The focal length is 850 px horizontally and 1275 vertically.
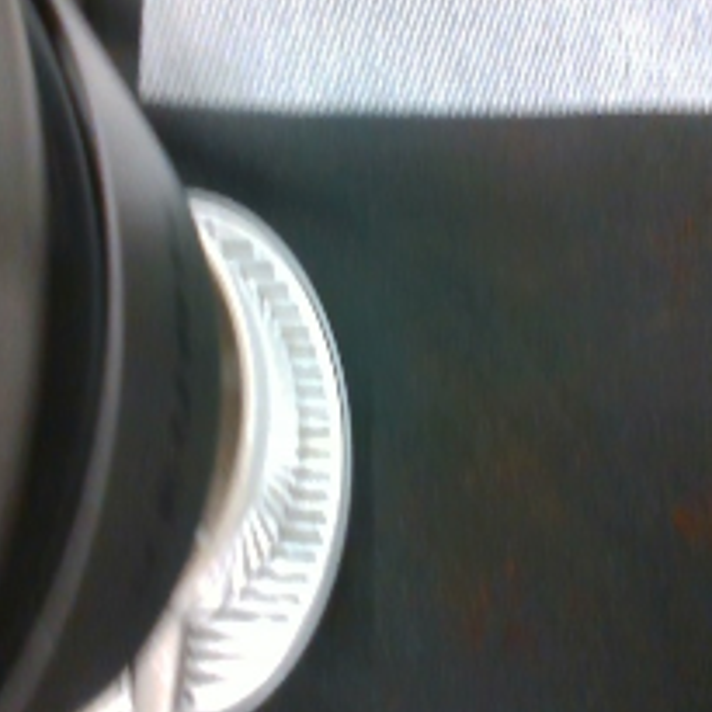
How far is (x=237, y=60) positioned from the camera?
0.406 m

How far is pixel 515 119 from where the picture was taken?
1.302 ft

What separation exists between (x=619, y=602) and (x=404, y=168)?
16.2 cm

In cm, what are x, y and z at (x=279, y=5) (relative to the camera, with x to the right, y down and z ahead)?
(-3.6, -11.1, 40.9)

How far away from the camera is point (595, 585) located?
0.376 m

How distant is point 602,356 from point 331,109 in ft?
0.481

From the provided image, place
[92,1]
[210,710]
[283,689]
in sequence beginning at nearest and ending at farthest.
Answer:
[210,710], [283,689], [92,1]

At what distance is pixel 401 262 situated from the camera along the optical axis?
393 mm

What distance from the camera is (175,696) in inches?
14.04

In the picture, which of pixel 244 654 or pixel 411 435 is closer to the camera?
pixel 244 654

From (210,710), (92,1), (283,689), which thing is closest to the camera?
(210,710)

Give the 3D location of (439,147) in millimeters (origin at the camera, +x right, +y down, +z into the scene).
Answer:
(39, -65, 397)

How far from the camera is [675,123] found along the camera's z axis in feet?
1.287

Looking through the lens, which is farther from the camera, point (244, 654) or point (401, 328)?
point (401, 328)

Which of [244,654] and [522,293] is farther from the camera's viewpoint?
[522,293]

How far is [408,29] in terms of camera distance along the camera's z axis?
0.404m

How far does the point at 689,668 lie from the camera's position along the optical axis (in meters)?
0.370

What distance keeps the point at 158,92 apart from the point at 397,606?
194 millimetres

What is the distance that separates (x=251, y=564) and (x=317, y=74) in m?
0.157

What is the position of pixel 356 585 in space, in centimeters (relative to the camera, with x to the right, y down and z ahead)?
(0.0, 6.8, 38.1)

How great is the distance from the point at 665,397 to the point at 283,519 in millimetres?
174

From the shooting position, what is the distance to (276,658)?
354 mm

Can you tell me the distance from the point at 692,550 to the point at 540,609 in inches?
2.72
